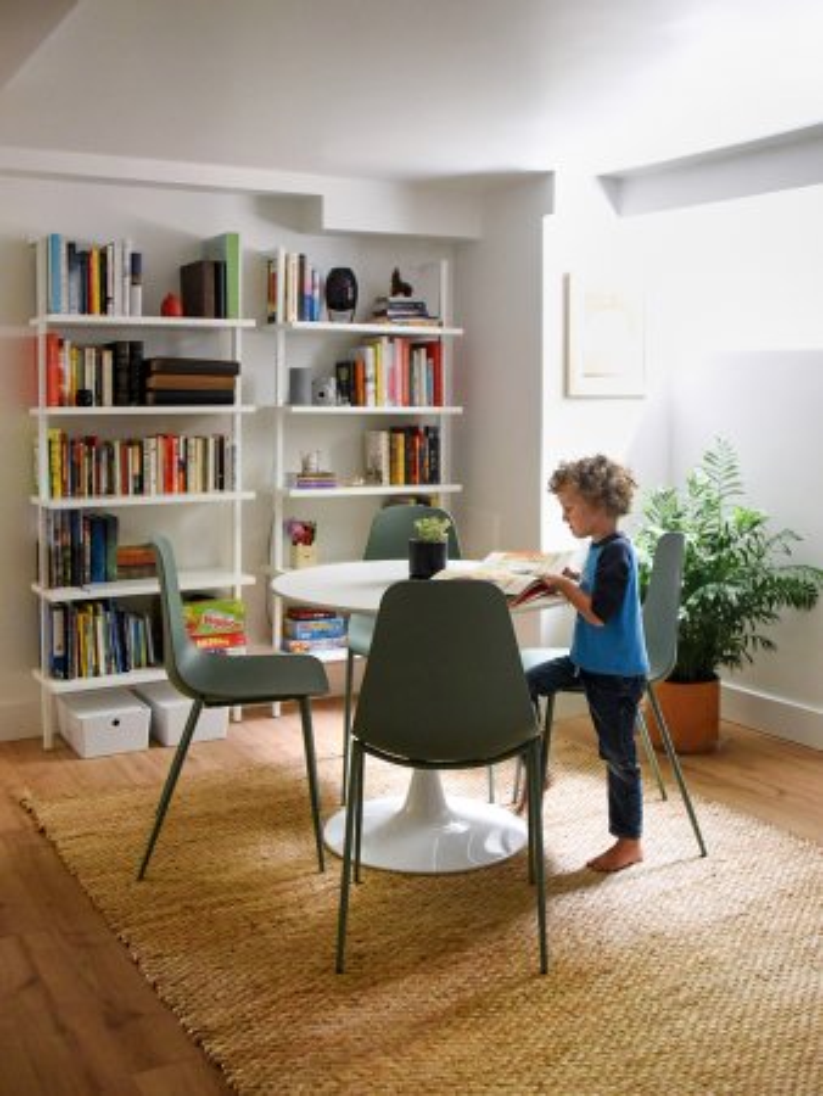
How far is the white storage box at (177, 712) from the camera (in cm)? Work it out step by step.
Endpoints: (136, 687), (226, 736)
Actual size ~ 36.7 cm
Size in pixels = sqrt((226 - 136)**2 + (736 - 687)**2) = 102 px
Focal length ~ 1340 px
Depth = focal length * actual size / size in pixels = 1340 * 36.7 / 102 = 482.1 cm
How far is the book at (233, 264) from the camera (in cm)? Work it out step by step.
Endpoints: (227, 232), (227, 317)
Actual size ~ 30.7 cm
Size in pixels = 317 - 232 = 85 px
Depth = focal length * actual size / size in pixels = 1340 * 30.7 / 85 = 484.0 cm
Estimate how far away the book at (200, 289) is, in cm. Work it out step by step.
Endpoints: (196, 260), (199, 319)
Actual size ~ 21.0 cm
Size in pixels = sqrt((199 - 196)**2 + (319 - 260)**2) = 59 px
Depth = focal length * actual size / size in pixels = 1340 * 21.0 / 59 = 476.9 cm
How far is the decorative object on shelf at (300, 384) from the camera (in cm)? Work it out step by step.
Endpoints: (300, 367), (300, 406)
Actual size ~ 14.9 cm
Size in pixels = 406 - 367 = 39 px
Depth = focal length * actual size / size in pixels = 1340 * 14.9 / 39 = 511.9 cm
